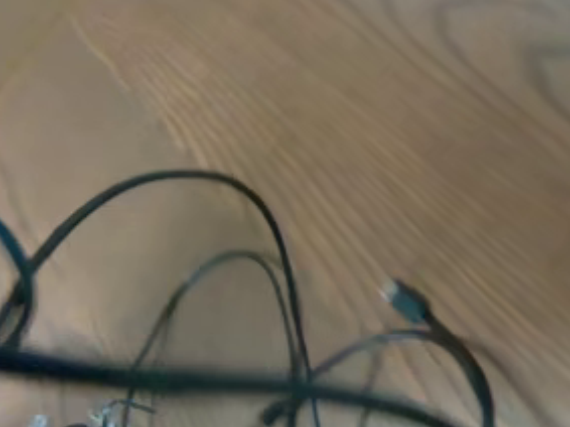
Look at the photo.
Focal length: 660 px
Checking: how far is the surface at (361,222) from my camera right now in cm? About 51.5 cm.
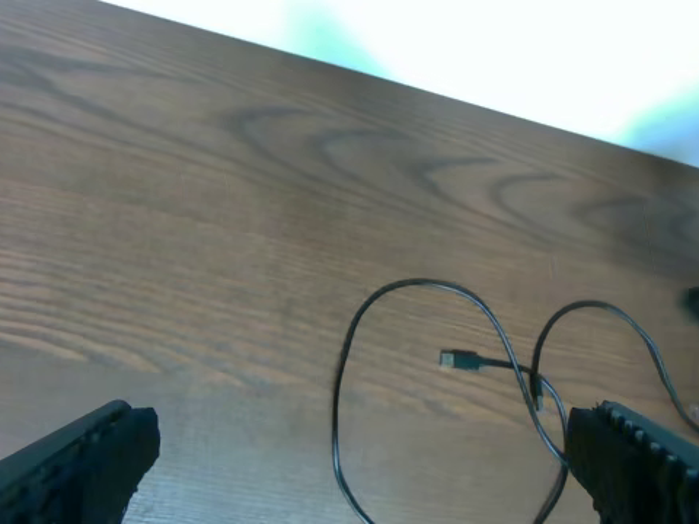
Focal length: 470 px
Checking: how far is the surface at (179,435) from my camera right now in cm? About 40.5 cm.
